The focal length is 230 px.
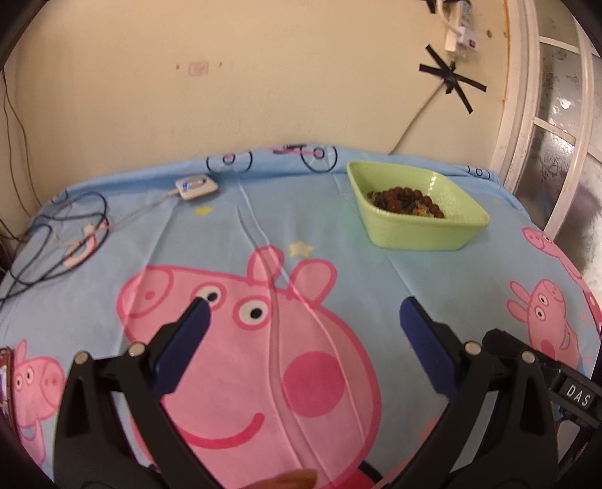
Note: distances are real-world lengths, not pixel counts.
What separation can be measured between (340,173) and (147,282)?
14.07 inches

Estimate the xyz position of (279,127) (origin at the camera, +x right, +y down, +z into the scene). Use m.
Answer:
(-0.044, -0.203, 0.386)

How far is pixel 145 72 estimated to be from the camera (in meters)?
0.257

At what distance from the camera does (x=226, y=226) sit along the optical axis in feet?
0.908

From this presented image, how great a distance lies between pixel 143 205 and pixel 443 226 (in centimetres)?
42.2

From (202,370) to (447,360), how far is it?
0.153 meters

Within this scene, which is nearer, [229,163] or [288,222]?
[288,222]

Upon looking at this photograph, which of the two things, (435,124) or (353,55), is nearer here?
(353,55)

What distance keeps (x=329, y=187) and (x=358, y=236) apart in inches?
5.20

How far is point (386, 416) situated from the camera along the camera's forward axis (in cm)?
11.4

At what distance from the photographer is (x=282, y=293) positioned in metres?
0.200

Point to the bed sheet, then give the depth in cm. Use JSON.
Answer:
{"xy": [187, 240], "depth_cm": 25.1}

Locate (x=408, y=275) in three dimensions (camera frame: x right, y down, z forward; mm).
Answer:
(108, 37, 221)

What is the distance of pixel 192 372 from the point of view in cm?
13.3

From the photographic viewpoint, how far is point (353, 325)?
175 millimetres

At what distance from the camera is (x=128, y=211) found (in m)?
0.297

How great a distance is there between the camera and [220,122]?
356 millimetres

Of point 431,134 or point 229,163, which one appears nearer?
point 229,163
